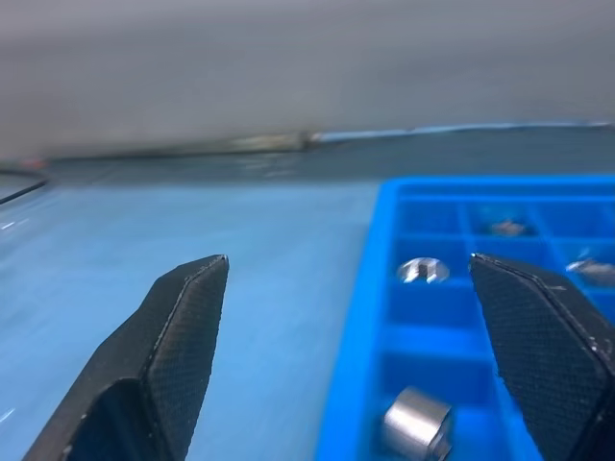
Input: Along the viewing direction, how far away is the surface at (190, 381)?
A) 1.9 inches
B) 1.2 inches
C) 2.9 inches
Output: C)
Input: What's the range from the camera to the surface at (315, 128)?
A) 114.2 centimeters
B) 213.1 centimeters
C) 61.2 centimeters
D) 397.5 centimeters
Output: C)
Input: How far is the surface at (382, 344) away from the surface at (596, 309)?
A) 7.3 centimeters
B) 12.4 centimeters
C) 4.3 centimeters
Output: B)
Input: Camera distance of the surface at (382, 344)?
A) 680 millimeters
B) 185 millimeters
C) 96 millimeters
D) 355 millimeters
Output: B)
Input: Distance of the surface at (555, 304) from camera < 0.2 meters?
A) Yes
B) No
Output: A)
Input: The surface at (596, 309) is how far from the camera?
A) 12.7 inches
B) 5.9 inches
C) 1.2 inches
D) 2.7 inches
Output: D)
